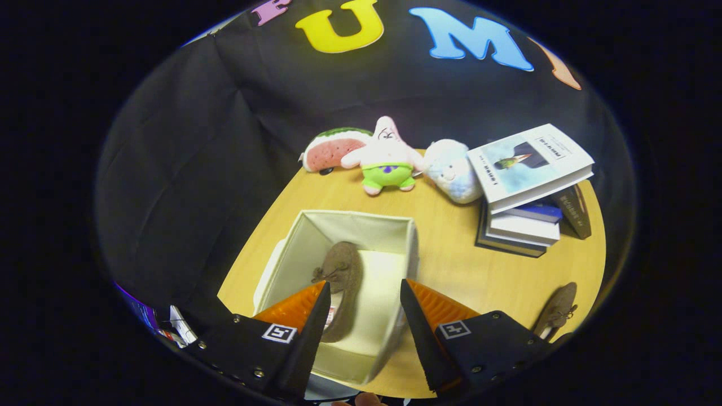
shallower of the counter seen at (x=451, y=254) and the spot at (x=373, y=72) - The counter seen at (x=451, y=254).
the open box seen at (x=361, y=225) vs the spot at (x=465, y=314) depth delta - 0.21 m.
the spot at (x=255, y=192) z distance from camera - 0.90 m.
closest to lens, the spot at (x=409, y=213) or the spot at (x=359, y=181) - The spot at (x=409, y=213).
the spot at (x=331, y=204) z-depth - 0.54 m.
the spot at (x=421, y=82) range from camera - 0.43 m.
Euclidean the counter seen at (x=451, y=254)–the open box seen at (x=361, y=225) - 0.21 m.
estimated 3D distance, the spot at (x=421, y=82) to the spot at (x=331, y=204) - 0.54 m.
